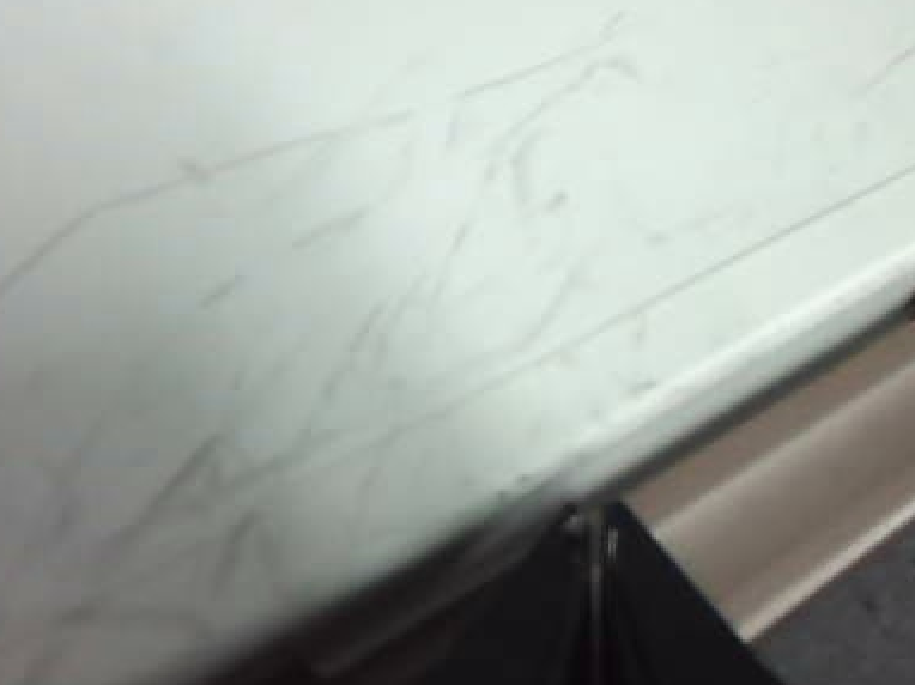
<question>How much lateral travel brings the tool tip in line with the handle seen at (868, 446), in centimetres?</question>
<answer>Best guess: 3.6 centimetres right.</answer>
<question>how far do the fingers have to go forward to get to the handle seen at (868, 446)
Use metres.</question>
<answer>0.028 metres.</answer>
